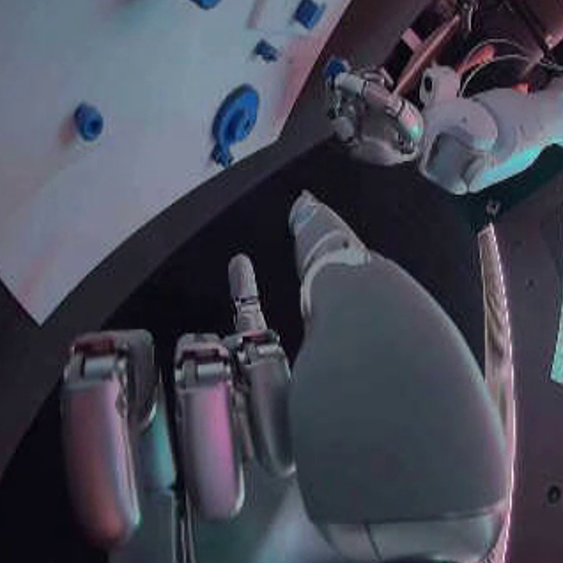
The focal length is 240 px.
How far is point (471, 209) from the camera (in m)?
2.078
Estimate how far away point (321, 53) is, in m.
0.264
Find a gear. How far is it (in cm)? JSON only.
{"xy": [234, 123], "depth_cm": 21.0}
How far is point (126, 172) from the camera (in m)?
0.144
